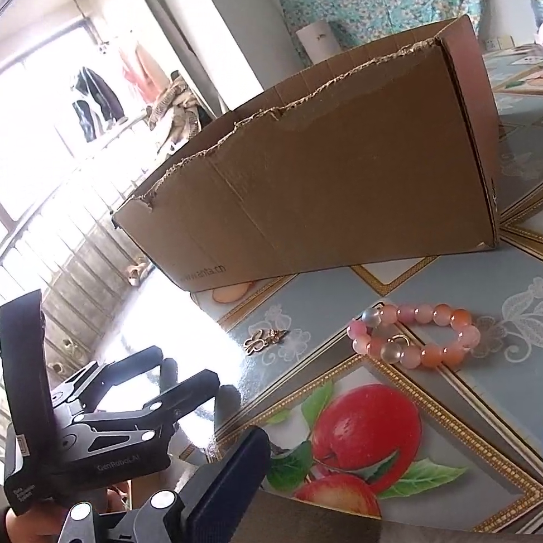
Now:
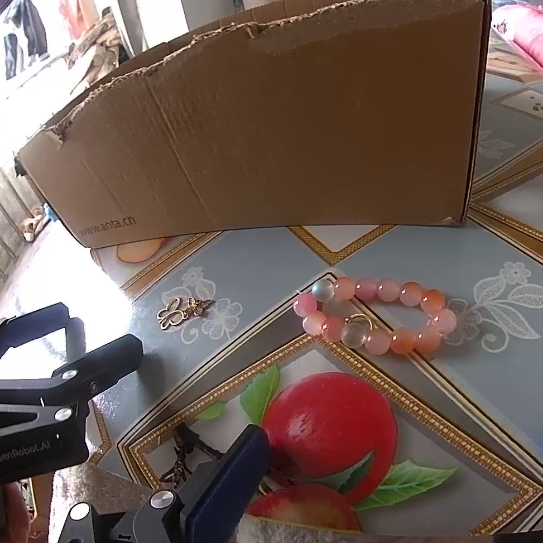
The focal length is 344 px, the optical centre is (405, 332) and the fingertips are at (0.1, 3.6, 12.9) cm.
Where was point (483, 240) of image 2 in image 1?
[515, 260]
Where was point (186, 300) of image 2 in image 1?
[267, 331]
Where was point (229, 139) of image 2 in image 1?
[285, 199]
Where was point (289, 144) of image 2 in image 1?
[332, 198]
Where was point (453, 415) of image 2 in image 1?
[472, 420]
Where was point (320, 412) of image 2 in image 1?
[361, 416]
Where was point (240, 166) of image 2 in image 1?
[299, 220]
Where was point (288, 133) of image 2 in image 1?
[329, 190]
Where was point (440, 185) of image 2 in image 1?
[465, 216]
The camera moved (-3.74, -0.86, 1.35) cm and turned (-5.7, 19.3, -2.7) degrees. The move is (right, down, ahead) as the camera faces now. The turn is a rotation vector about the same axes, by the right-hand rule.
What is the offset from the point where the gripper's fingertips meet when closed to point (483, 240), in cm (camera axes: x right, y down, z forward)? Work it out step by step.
Same point in image 1: (515, 260)
Lens distortion: small
Without the rotation = (515, 260) rotated by (5.7, -19.3, 2.7) degrees = (401, 230)
Shift in x = 401 - 483 = -82 px
Pixels from centre = 401 - 405 = -4 px
Depth = (focal length * move right - pixels from centre * move ahead) / shift = (344 * (-3.74) - (-4) * 1.35) / (-82) = (-1286.56 - (-5.4)) / (-82) = -1281.16 / (-82) = 15.6 cm
Right of the camera: about 3.7 cm
Down from the camera: about -4.4 cm
From the fingertips = (right, down, depth) - fingertips = (3.7, -4.4, 15.6) - (0.1, 3.6, 12.9) = (3.6, -8.0, 2.7) cm
Between the fingers? no
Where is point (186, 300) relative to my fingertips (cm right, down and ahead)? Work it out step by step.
Same point in image 1: (267, 331)
Lens distortion: too large to triangulate
Depth: about 15.0 cm
Right of the camera: about -11.3 cm
Down from the camera: about -1.7 cm
From the fingertips = (right, down, depth) - fingertips = (-11.3, -1.7, 15.0) - (0.1, 3.6, 12.9) = (-11.4, -5.3, 2.1) cm
Between the fingers? no
